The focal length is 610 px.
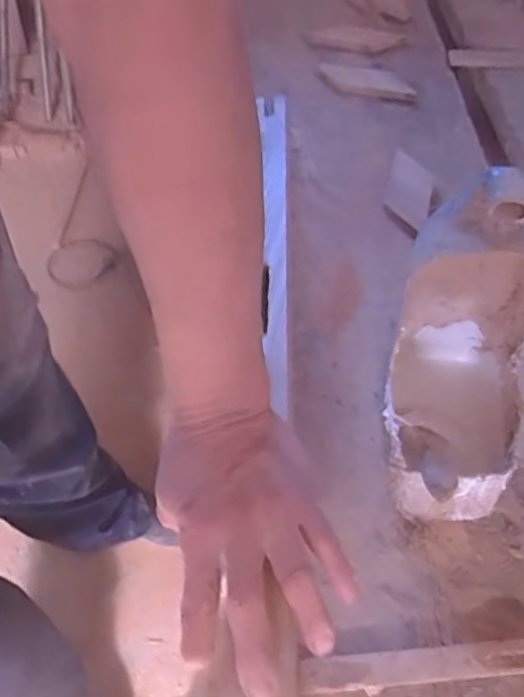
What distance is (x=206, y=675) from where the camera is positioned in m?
1.00

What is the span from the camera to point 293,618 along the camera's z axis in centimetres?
34.2

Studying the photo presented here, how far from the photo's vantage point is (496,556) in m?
0.43

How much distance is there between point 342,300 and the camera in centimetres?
62.2

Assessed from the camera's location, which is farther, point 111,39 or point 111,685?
point 111,685

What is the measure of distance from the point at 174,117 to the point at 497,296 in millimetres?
309

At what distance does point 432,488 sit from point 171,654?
85.8cm

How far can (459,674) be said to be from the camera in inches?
14.38

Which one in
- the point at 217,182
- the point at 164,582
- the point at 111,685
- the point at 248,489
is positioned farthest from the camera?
the point at 164,582

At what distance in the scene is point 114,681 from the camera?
40.26 inches

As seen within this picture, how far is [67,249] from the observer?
181.7cm

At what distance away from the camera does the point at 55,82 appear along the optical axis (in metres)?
2.34

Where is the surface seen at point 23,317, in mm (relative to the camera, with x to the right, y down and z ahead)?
(-225, -26, 617)

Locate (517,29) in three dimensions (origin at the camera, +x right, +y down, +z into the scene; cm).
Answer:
(46.0, -56.5, 111.3)

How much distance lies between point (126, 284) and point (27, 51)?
1.11m

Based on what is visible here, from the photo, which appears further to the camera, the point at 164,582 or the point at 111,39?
the point at 164,582

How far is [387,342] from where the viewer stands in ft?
1.86

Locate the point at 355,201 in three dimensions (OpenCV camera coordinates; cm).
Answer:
(11.5, -17.4, 74.3)

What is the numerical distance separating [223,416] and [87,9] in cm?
20.9

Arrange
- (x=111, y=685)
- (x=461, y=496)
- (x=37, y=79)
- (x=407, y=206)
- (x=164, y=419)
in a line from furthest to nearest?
(x=37, y=79) → (x=164, y=419) → (x=111, y=685) → (x=407, y=206) → (x=461, y=496)

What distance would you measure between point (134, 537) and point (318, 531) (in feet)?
2.82

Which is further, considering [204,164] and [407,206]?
[407,206]

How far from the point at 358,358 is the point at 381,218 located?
0.22m
